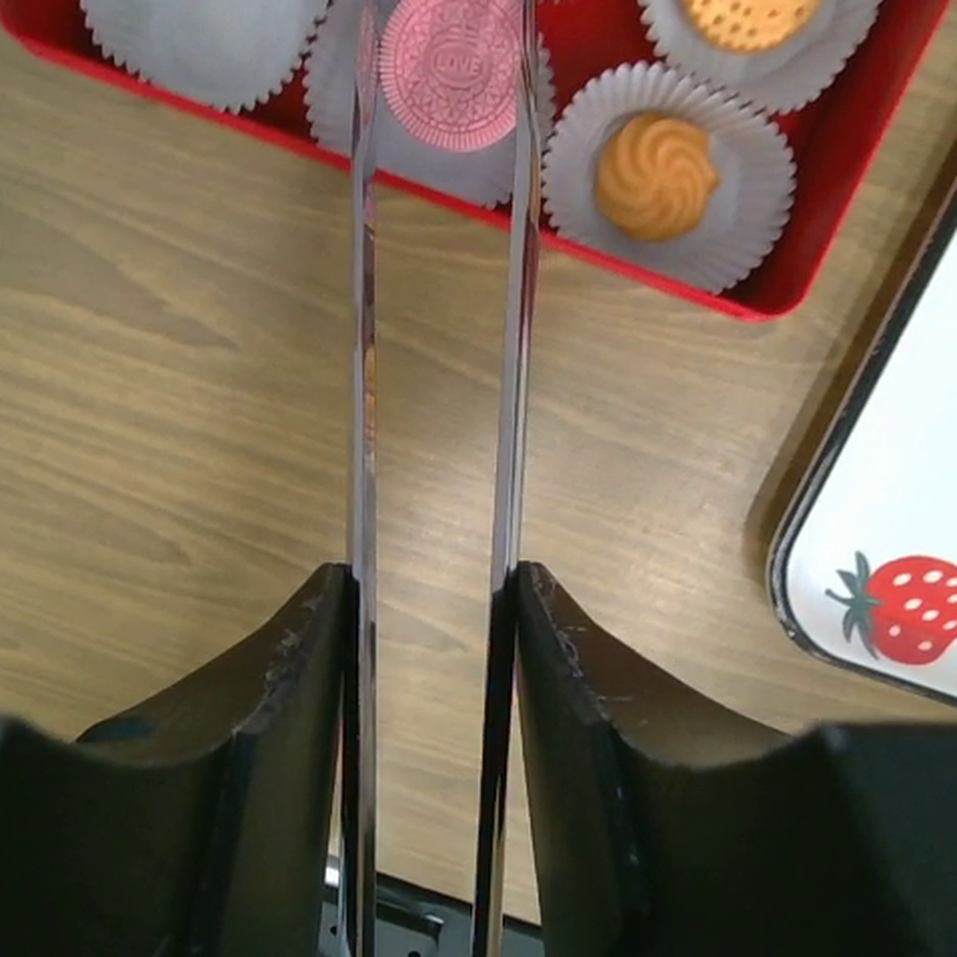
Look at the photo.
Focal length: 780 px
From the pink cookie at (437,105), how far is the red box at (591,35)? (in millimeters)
58
